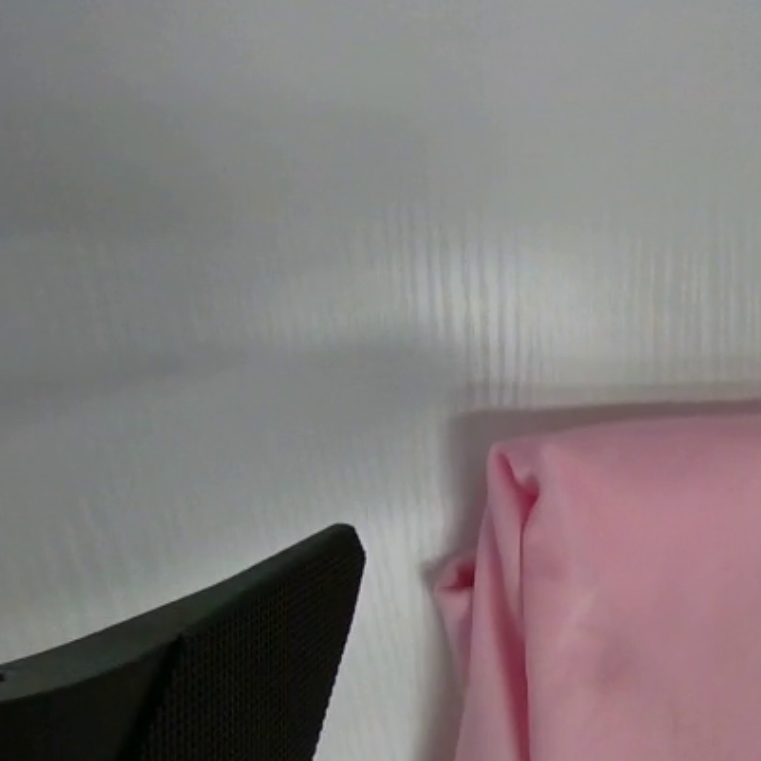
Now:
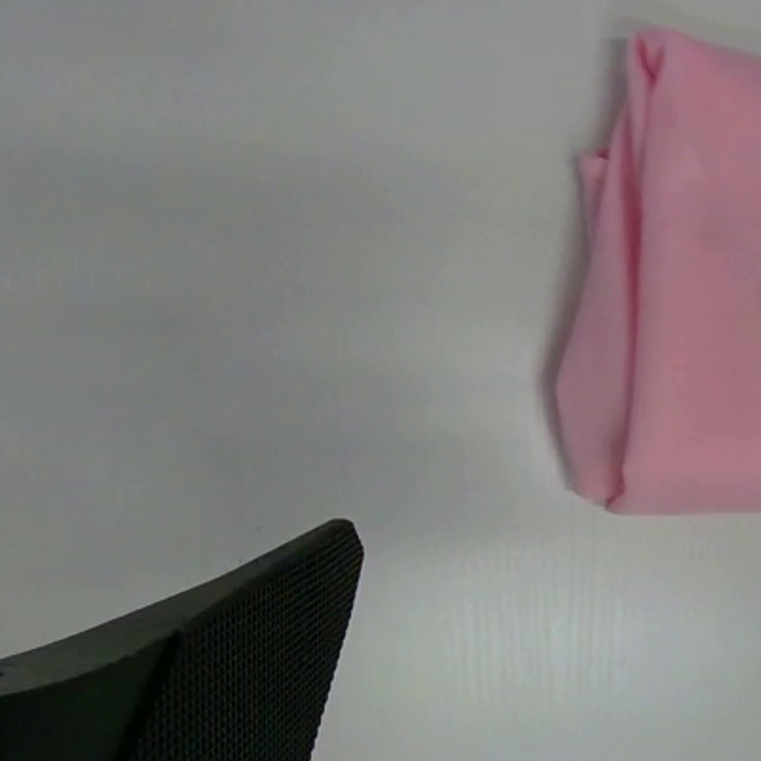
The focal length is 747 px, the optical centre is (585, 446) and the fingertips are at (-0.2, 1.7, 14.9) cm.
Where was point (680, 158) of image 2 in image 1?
[571, 609]
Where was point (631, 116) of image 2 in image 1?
[499, 544]
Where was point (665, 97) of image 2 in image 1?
[547, 541]
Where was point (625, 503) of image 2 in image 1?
out of view
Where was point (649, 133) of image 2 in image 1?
[529, 577]
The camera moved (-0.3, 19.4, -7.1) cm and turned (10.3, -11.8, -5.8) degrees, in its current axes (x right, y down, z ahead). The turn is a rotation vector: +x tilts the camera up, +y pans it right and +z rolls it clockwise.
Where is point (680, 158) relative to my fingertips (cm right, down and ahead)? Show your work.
Match in image 1: (571, 609)
Lens distortion: small
With the camera's turn undone = (571, 609) rotated by (-10.3, 11.8, 5.8) degrees = (705, 767)
Parallax in y = 767 - 158 = 609 px
Pixels from centre = 767 - 446 = 321 px
Depth = (focal length * move down - pixels from centre * move ahead) / parallax = (747 * 19.4 - 321 * (-7.1)) / 609 = (14491.8 - (-2279.1)) / 609 = 16770.9 / 609 = 27.5 cm
Right of the camera = (x - centre x) * depth / focal length = (680 - 585) * 27.5 / 747 = 3.5 cm
Down from the camera = (y - centre y) * depth / focal length = (158 - 446) * 27.5 / 747 = -10.6 cm
Offset = (right, down, depth) - fingertips = (3.5, -10.6, 27.5) - (-0.2, 1.7, 14.9) = (3.7, -12.3, 12.6) cm
Would closing now pinch that exact spot? no
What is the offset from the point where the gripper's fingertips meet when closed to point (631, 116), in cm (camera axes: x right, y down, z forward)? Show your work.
Match in image 1: (499, 544)
Lens distortion: small
With the camera's turn undone = (499, 544) rotated by (-10.3, 11.8, 5.8) degrees = (636, 683)
Parallax in y = 683 - 116 = 567 px
Pixels from centre = 683 - 446 = 237 px
Depth = (focal length * move down - pixels from centre * move ahead) / parallax = (747 * 19.4 - 237 * (-7.1)) / 567 = (14491.8 - (-1682.7)) / 567 = 16174.5 / 567 = 28.5 cm
Right of the camera = (x - centre x) * depth / focal length = (631 - 585) * 28.5 / 747 = 1.8 cm
Down from the camera = (y - centre y) * depth / focal length = (116 - 446) * 28.5 / 747 = -12.6 cm
Offset = (right, down, depth) - fingertips = (1.8, -12.6, 28.5) - (-0.2, 1.7, 14.9) = (2.0, -14.3, 13.6) cm
Would closing now pinch that exact spot? no
